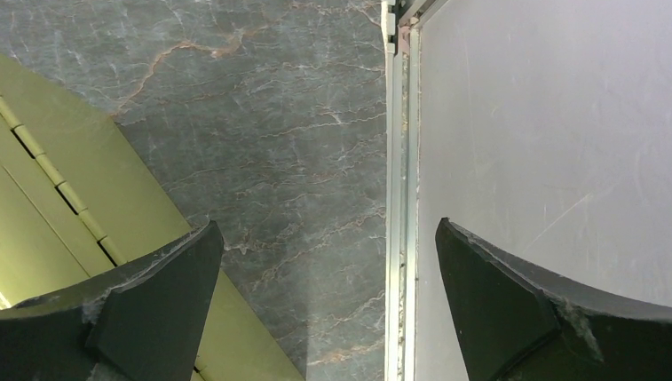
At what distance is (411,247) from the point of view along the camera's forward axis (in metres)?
0.38

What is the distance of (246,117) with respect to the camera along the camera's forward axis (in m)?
0.32

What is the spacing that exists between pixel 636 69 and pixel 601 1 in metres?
0.04

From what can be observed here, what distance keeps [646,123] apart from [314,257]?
24.3 centimetres

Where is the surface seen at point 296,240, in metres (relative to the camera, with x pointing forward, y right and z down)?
(0.330, -0.034, 0.043)

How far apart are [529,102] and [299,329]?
24.7 cm

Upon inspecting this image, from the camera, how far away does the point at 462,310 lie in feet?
0.40

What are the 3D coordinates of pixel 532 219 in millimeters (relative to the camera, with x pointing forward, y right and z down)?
(229, 117, 17)

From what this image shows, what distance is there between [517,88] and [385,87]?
0.434 feet

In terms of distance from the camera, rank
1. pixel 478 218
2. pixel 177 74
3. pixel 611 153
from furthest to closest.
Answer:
pixel 177 74 → pixel 478 218 → pixel 611 153

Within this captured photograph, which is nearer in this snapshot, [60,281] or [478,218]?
[60,281]

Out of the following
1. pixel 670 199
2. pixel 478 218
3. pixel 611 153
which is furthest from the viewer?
pixel 478 218

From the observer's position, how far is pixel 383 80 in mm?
350

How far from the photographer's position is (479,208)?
280mm

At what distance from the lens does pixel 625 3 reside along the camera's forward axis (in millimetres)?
174

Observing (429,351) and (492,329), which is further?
(429,351)

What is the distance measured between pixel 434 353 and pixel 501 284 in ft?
0.90

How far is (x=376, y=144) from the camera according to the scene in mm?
347

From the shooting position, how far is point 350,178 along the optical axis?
0.34m

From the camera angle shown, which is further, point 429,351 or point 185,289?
point 429,351

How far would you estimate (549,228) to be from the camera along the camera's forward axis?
0.21 m

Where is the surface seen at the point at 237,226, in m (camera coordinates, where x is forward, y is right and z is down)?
(0.320, -0.082, 0.030)

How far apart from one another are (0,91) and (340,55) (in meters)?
0.26
